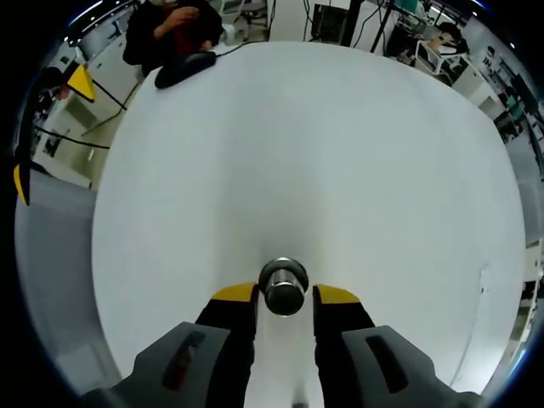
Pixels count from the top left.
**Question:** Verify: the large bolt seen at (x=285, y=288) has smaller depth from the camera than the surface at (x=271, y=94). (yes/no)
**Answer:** yes

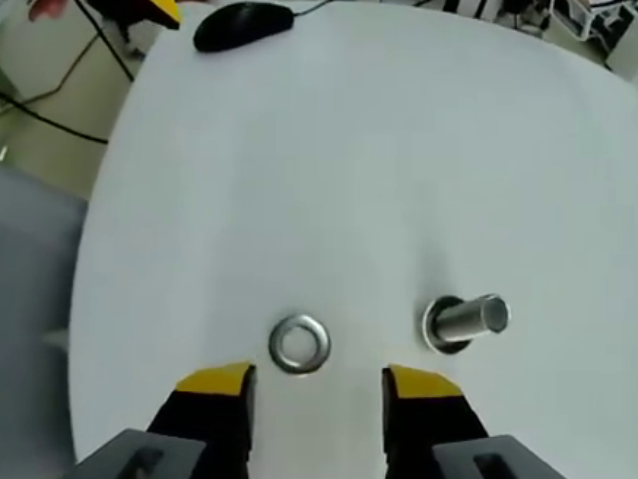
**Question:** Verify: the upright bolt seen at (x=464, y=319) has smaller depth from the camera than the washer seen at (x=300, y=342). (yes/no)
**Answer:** yes

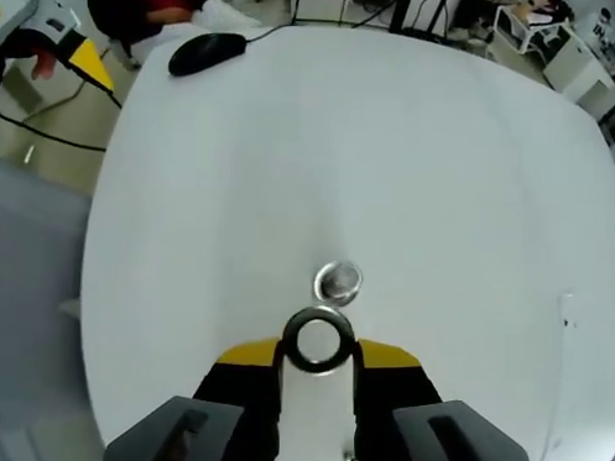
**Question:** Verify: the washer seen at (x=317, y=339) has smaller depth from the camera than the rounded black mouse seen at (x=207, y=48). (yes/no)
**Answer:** yes

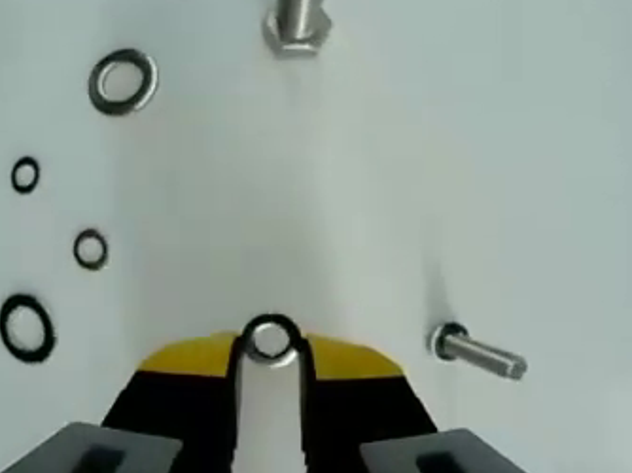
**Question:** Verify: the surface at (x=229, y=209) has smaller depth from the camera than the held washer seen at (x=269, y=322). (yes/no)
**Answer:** no

